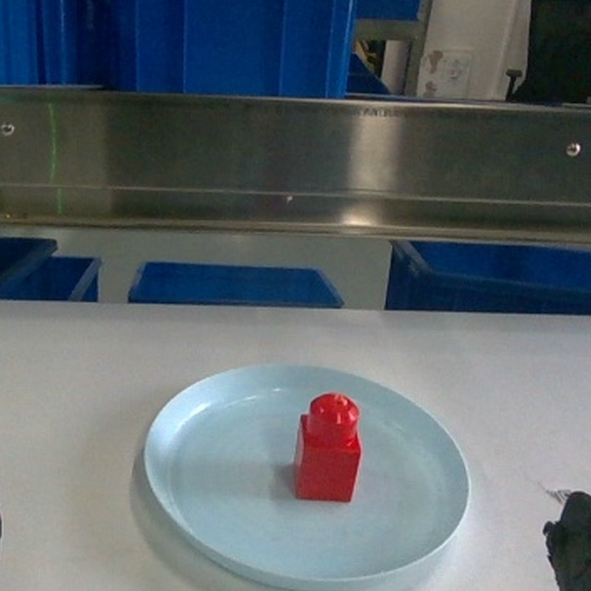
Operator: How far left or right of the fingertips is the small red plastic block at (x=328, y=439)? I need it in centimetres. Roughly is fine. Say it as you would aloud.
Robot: right by five centimetres
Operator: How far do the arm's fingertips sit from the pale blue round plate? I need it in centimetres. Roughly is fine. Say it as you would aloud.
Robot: thirty centimetres
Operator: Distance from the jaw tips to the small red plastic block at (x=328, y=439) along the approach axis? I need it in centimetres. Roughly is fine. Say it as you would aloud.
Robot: twenty centimetres
